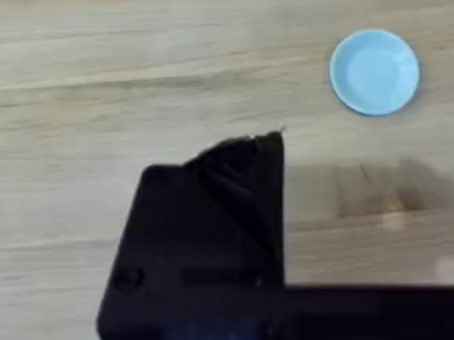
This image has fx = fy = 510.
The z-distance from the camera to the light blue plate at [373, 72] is 18.2 in.
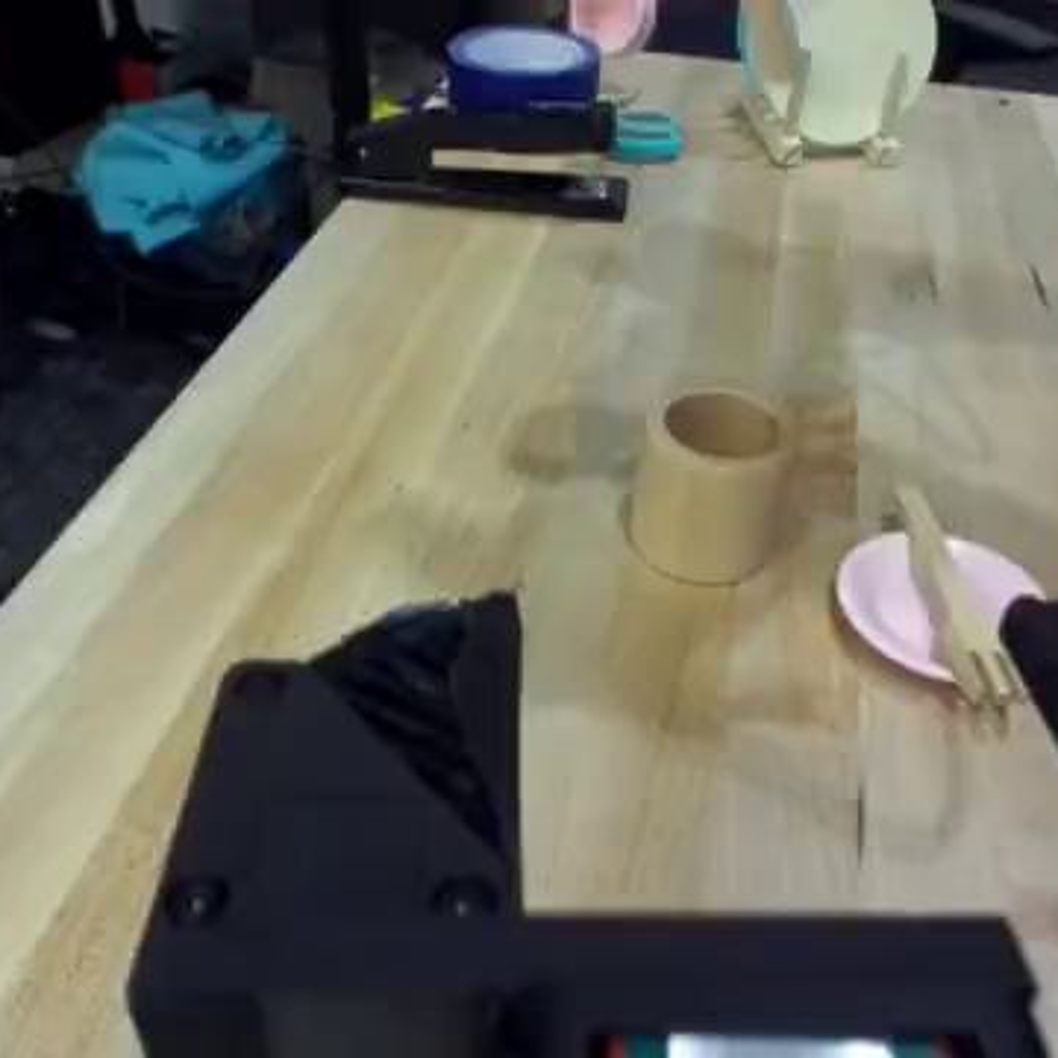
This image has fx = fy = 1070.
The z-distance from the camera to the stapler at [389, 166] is 26.3 in.
